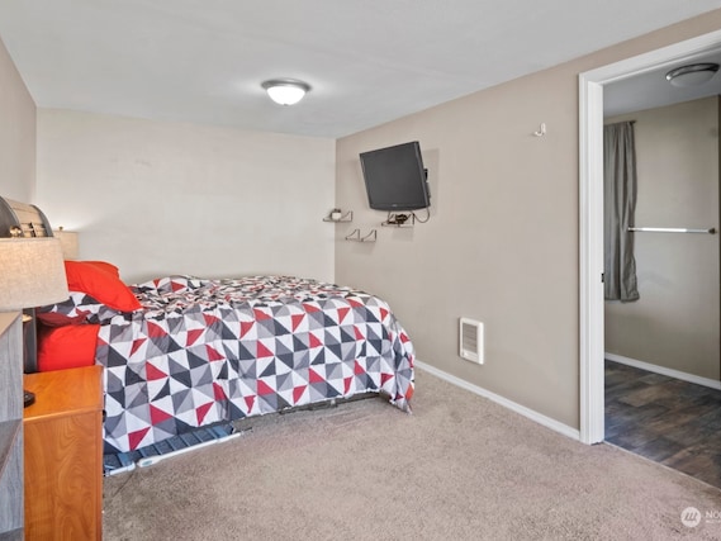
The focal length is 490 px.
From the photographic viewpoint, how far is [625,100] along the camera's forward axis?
3.77 metres

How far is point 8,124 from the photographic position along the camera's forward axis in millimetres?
2880

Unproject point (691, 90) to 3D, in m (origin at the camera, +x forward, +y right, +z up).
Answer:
(3.48, 2.41, 1.31)

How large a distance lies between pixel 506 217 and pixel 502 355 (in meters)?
0.95

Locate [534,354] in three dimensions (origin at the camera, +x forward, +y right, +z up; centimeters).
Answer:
(311, 112, -54)

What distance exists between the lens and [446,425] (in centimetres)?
299

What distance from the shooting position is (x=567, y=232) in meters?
2.86

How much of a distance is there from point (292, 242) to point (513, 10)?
353 centimetres

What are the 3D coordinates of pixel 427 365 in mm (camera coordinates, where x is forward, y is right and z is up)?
(4109, 570, -804)

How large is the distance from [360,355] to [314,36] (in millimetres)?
1869

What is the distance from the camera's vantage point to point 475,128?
351 centimetres

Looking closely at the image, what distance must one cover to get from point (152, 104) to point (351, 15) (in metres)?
2.35

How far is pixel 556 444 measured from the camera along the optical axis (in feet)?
8.93

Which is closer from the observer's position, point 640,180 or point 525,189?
point 525,189

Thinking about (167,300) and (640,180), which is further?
(640,180)

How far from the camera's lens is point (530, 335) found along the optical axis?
3134 mm

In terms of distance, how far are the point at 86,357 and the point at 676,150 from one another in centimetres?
439

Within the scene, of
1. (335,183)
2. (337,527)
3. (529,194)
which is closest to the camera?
(337,527)

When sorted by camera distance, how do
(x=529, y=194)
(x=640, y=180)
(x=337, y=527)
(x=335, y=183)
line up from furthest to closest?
(x=335, y=183) > (x=640, y=180) > (x=529, y=194) > (x=337, y=527)

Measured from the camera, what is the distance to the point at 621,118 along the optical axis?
426 centimetres

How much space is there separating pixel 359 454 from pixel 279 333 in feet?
2.75

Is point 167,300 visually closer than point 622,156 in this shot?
Yes

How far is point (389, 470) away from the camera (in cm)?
244
